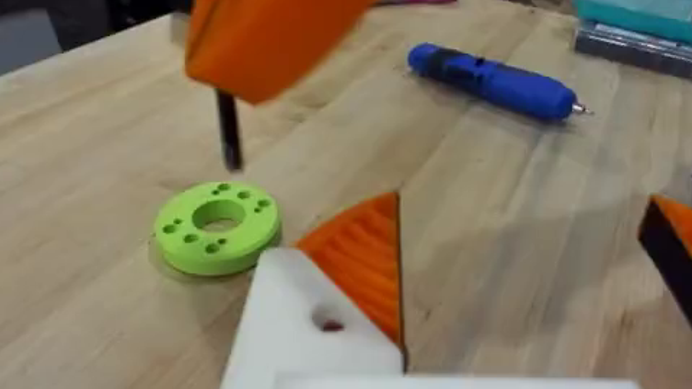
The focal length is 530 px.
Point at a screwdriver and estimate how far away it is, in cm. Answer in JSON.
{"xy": [517, 90], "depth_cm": 58.2}
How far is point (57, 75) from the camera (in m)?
0.573
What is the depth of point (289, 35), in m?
0.106
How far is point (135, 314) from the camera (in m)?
0.339
